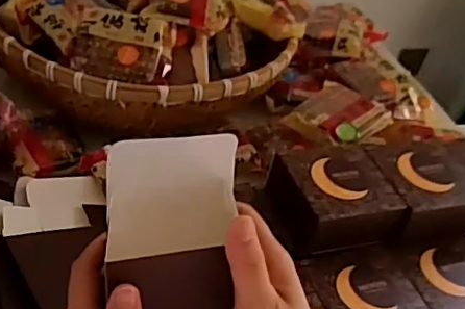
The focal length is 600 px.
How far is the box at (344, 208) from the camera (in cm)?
53.5
